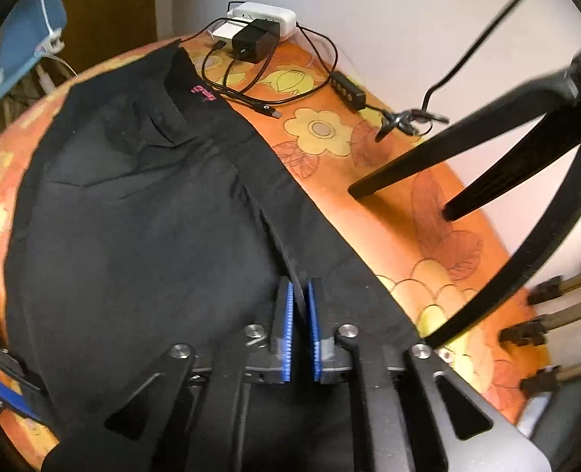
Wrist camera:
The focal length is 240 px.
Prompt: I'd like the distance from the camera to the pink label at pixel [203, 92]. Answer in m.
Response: approx. 0.179 m

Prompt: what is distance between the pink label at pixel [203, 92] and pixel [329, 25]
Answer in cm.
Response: approx. 20.1 cm

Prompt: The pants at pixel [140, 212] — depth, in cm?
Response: approx. 12.1 cm

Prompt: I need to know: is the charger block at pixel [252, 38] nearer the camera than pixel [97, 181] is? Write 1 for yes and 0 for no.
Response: 0

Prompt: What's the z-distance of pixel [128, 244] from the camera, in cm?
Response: approx. 11.1 cm

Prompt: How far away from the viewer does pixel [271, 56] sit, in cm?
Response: approx. 22.9 cm

